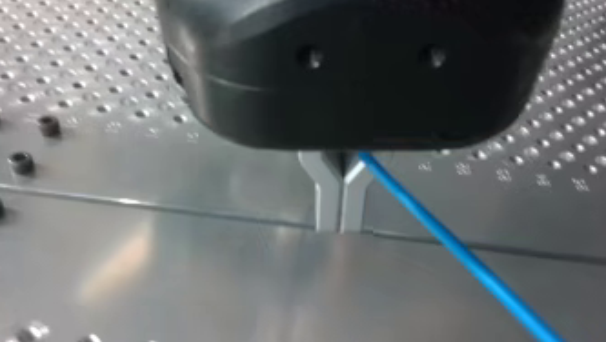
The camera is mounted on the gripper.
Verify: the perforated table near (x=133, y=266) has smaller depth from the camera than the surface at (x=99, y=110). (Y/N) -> Y
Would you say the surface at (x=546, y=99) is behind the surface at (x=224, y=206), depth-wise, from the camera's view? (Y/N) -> Y
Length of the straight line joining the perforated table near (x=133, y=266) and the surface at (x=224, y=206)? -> about 49 millimetres
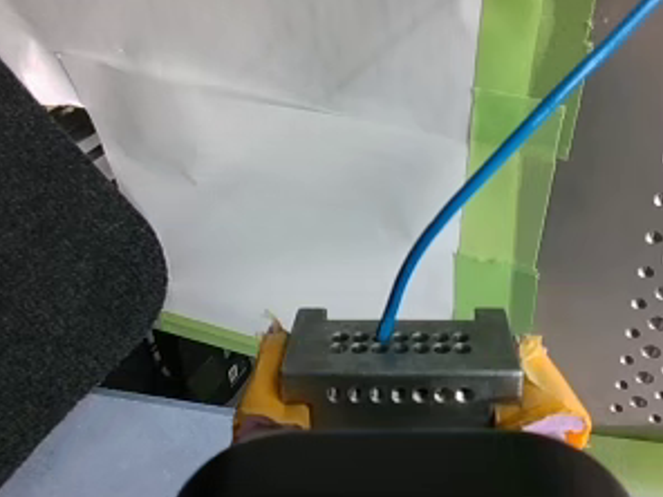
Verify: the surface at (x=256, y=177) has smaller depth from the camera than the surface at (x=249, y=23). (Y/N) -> N
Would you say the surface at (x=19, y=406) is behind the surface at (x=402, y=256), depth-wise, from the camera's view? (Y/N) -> Y
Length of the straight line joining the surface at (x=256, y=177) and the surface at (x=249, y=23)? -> about 89 millimetres
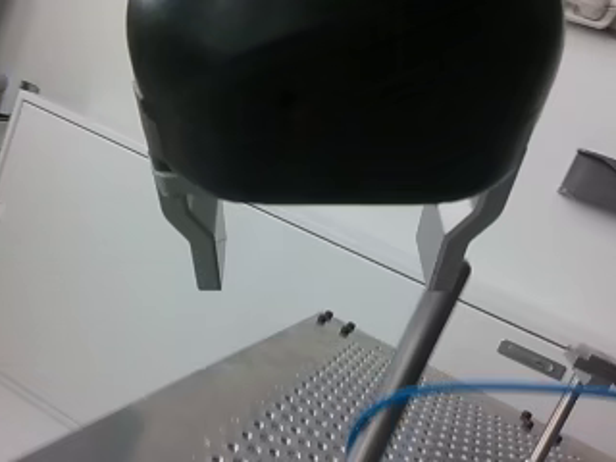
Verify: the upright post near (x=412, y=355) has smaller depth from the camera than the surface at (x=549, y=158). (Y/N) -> Y
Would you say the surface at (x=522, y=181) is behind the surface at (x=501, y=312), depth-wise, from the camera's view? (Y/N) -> Y
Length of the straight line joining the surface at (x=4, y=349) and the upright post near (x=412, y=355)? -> about 1496 millimetres
